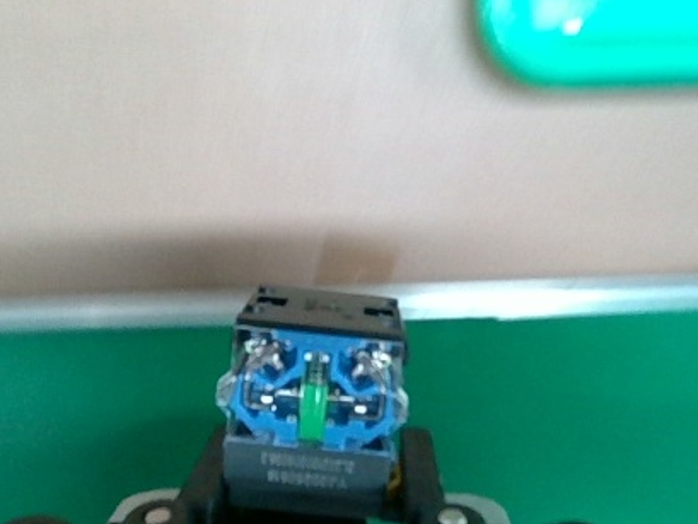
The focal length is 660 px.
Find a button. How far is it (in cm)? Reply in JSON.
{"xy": [318, 405], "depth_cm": 13.0}
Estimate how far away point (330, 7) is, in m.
0.254
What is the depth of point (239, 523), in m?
0.137
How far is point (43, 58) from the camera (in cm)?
25.1
